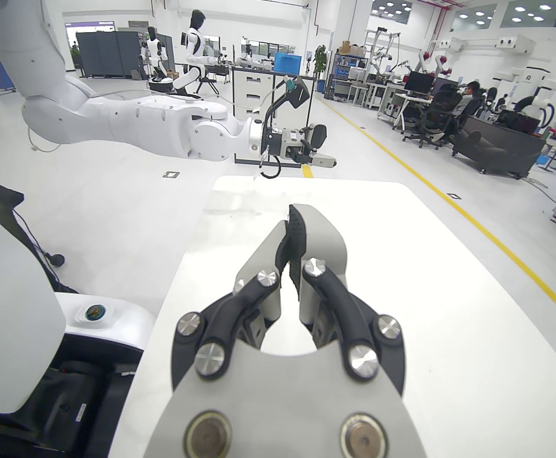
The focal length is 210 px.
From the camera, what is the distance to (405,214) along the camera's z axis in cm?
53.7

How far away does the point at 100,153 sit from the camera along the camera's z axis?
2.428 m

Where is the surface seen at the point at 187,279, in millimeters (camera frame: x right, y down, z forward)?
(-153, 103, 343)

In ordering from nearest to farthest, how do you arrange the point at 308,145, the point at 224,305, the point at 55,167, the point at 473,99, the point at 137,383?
the point at 224,305 → the point at 137,383 → the point at 308,145 → the point at 55,167 → the point at 473,99

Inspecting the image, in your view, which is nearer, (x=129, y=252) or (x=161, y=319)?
(x=161, y=319)

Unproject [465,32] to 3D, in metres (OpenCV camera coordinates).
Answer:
(4.123, -4.119, 4.076)

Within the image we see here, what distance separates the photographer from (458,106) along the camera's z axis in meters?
3.162

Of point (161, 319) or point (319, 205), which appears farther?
point (319, 205)

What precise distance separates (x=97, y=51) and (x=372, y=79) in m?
6.117

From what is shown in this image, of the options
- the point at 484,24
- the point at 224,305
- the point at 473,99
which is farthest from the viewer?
the point at 484,24

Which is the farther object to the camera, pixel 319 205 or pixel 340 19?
pixel 340 19

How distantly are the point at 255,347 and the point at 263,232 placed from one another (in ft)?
1.214

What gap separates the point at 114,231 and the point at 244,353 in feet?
5.751

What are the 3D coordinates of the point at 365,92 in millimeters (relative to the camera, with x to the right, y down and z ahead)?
(2046, -2998, 4862)

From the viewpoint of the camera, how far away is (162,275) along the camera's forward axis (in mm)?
1137

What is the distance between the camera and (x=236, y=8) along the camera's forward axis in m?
4.434

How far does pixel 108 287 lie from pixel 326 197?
3.994 ft

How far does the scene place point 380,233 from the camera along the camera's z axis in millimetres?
469

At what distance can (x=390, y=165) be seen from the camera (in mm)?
2594

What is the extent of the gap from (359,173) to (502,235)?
1.364 m

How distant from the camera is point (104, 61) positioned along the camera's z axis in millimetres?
4152

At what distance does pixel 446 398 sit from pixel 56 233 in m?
2.082

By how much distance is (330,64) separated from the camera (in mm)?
4844
